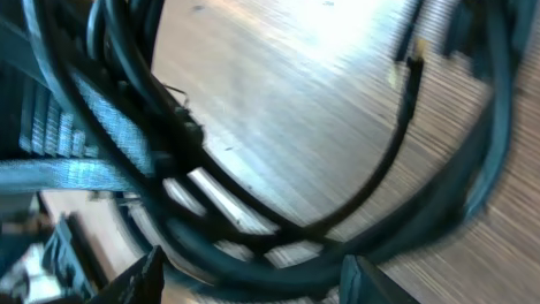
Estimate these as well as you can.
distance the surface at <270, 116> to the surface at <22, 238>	231.4 cm.
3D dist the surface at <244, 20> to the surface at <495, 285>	26.0 cm.
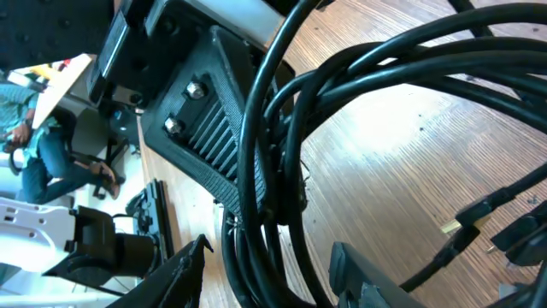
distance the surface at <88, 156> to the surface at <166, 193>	211.1 cm.
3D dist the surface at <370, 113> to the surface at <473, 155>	11.6 cm.
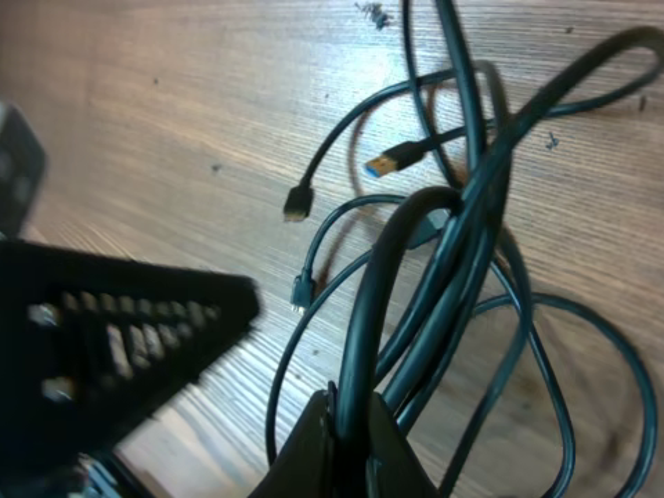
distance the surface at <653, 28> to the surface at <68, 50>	56.2 cm.
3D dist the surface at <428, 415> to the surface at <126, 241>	34.7 cm.
